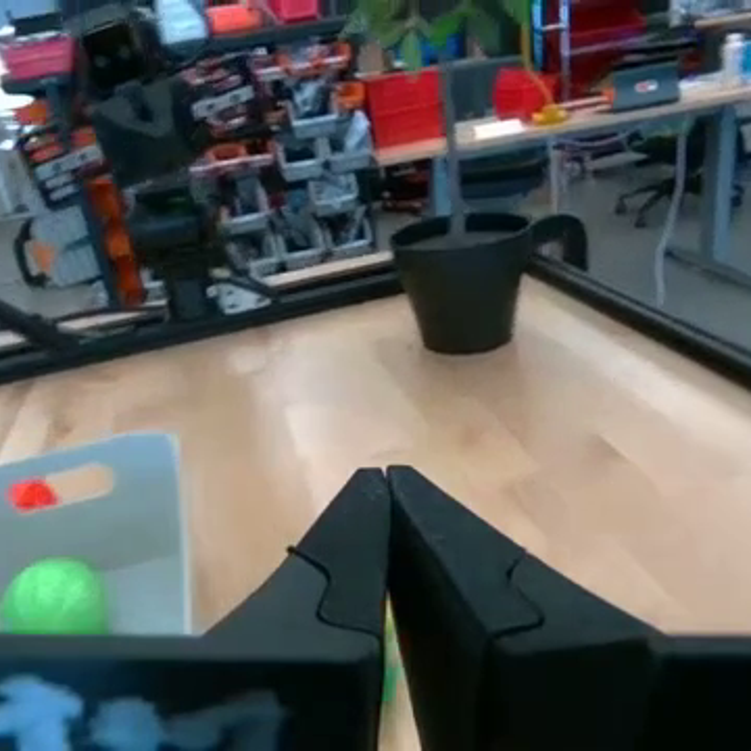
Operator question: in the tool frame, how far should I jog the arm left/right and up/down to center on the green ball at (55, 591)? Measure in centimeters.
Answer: 13.1 left, 14.5 down
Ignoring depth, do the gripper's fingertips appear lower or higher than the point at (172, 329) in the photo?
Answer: lower
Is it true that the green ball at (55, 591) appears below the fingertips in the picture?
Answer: yes
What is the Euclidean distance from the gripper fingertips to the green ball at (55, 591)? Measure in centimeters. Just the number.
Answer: 25.2
